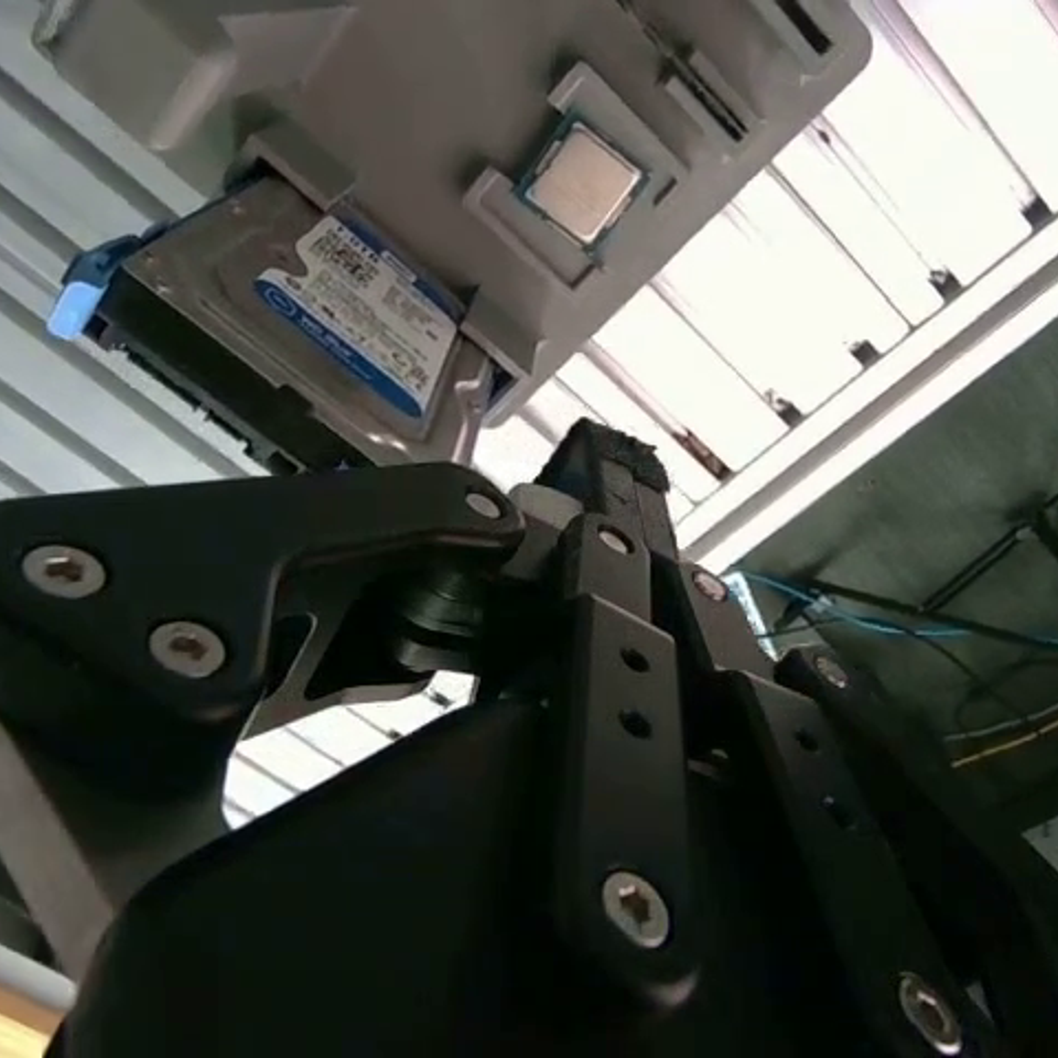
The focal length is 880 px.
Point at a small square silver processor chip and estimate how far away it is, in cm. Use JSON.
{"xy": [585, 181], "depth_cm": 31.6}
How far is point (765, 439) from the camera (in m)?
0.389
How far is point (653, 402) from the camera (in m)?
0.383
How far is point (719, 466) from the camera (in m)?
0.401
